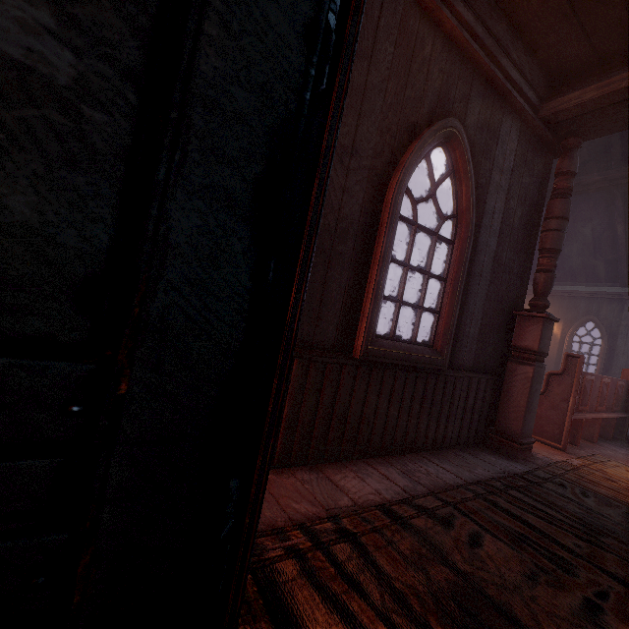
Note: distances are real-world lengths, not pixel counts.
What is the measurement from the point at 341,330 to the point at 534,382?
8.60 feet

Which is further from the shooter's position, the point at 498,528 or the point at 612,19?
the point at 612,19

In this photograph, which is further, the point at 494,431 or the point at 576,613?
the point at 494,431

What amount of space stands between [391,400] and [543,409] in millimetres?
3119

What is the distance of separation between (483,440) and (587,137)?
3783 mm

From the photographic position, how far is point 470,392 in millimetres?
3502

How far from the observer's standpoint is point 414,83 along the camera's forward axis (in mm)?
2602

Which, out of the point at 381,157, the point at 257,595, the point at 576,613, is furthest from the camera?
the point at 381,157

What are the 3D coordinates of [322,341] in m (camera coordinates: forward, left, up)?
(2.38, -0.06, -0.20)

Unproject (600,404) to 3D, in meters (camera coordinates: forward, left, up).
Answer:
(5.05, -4.59, -1.44)

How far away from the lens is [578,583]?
163cm

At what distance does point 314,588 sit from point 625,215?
43.5 ft

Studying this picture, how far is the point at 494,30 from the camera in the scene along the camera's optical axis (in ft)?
9.76

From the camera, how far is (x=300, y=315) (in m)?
0.90

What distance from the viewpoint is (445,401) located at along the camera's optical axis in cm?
327

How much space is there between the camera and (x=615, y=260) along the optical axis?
34.4 ft

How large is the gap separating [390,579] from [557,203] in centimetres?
418

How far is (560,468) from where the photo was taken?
11.4 feet

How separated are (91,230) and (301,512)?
1832 millimetres

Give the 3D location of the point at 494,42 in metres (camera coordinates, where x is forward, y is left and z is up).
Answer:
(2.99, -1.72, 2.59)

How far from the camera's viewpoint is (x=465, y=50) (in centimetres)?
285

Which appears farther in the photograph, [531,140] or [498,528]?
[531,140]

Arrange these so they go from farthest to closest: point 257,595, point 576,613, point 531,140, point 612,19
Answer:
1. point 531,140
2. point 612,19
3. point 576,613
4. point 257,595
